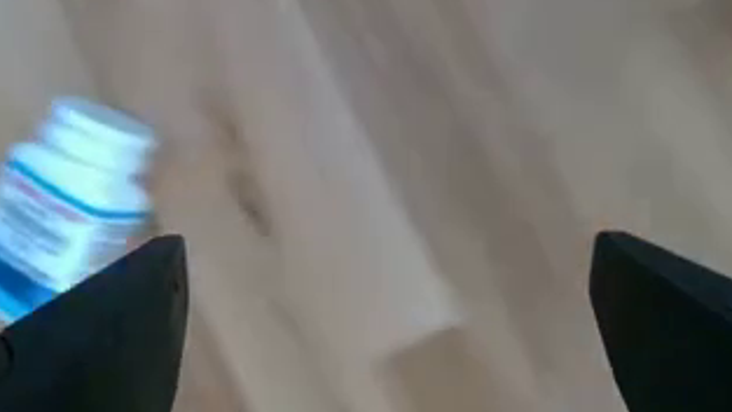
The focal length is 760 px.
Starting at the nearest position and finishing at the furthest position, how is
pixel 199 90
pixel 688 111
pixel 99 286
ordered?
pixel 99 286 < pixel 688 111 < pixel 199 90

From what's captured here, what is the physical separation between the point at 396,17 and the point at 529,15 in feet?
0.15

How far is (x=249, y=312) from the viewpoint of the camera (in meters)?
0.29

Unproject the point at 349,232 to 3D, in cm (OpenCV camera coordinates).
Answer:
(-0.6, 0.9, 27.5)

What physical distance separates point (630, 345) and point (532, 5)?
7.00 inches

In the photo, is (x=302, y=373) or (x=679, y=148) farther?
(x=302, y=373)

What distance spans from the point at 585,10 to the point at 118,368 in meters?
0.21

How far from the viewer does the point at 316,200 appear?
0.28 metres

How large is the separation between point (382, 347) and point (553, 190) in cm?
8.0

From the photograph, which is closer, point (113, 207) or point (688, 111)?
point (688, 111)

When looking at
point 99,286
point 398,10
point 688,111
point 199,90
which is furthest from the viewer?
point 199,90

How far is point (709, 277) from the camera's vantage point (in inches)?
3.66

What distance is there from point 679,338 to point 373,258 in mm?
187

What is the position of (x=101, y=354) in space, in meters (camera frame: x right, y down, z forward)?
(-0.026, 0.014, 0.075)

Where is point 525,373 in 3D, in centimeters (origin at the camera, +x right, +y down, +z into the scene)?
(5.2, 5.4, 25.7)

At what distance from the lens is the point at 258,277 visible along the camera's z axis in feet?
0.94

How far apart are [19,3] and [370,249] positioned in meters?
0.19

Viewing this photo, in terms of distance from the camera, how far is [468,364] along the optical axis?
0.26m

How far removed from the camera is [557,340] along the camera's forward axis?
25.4cm

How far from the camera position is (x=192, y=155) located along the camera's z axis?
29.4 centimetres

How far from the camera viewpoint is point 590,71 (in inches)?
9.77

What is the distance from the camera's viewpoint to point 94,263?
0.921 feet

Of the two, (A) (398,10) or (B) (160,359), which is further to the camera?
(A) (398,10)
